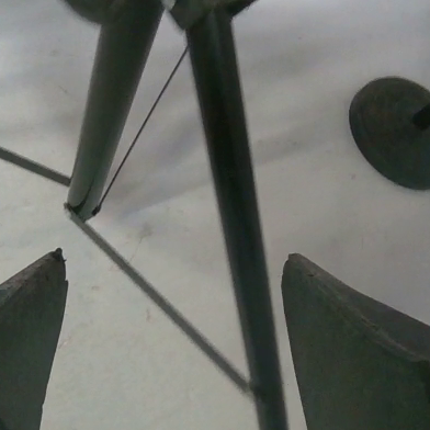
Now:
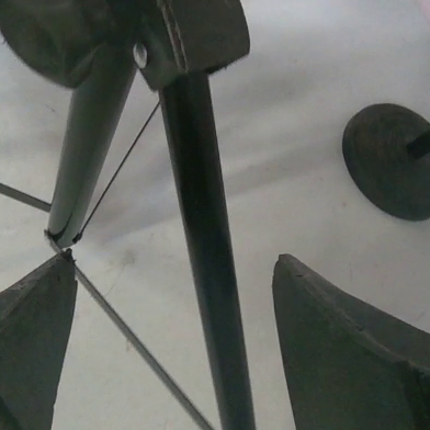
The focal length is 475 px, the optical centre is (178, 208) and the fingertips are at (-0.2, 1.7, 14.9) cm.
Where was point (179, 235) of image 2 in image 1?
[197, 204]
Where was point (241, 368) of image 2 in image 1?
[268, 323]
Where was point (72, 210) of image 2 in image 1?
[93, 180]
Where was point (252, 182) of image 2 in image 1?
[263, 157]
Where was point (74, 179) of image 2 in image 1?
[94, 148]
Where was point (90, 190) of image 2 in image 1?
[109, 161]
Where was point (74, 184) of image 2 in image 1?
[94, 154]
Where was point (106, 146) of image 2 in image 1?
[126, 111]
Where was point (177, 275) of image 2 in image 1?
[195, 247]
